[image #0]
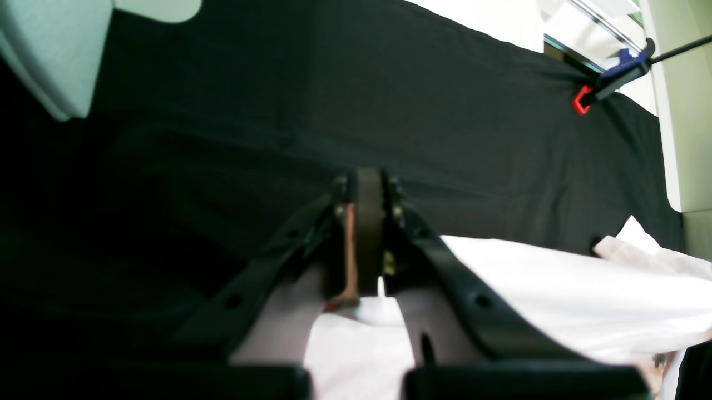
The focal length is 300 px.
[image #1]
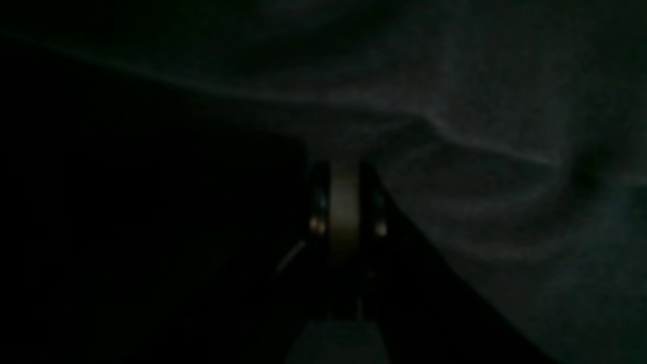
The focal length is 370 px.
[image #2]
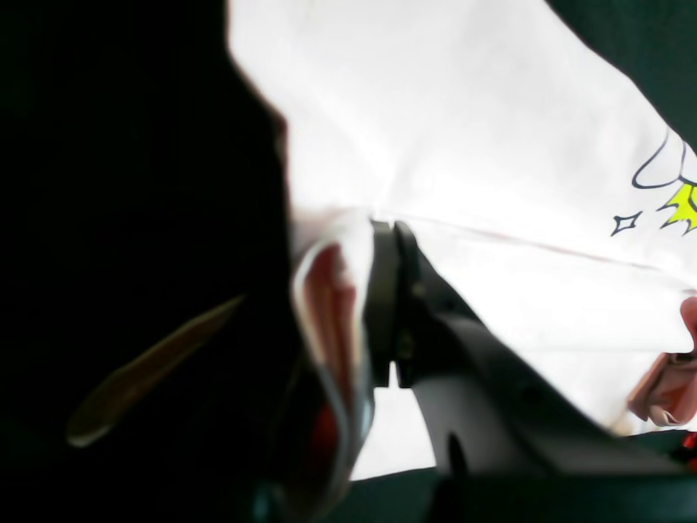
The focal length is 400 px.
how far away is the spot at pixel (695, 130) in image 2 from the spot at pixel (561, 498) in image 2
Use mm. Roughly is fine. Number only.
316
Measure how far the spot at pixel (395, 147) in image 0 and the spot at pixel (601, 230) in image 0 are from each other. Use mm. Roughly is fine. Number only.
363
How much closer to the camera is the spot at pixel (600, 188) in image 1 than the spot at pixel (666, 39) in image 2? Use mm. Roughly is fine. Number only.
76
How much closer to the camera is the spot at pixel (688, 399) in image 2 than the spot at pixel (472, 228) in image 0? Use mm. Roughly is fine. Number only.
89
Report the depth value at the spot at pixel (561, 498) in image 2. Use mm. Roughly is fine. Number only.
39
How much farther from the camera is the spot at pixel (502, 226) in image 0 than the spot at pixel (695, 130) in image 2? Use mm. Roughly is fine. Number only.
130
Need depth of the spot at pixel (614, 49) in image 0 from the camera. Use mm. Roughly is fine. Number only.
524
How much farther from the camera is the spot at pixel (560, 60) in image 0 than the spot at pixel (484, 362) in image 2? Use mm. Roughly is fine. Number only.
410
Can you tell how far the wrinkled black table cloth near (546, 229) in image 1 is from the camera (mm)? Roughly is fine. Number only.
130
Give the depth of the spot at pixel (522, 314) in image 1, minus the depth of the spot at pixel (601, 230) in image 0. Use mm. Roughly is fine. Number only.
-317
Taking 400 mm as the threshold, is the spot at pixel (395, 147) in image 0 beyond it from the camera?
no
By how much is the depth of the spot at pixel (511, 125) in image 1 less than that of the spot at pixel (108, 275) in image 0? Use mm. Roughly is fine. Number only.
92
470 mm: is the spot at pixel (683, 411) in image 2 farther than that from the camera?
no
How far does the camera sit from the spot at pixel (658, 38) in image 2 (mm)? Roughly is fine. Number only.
199
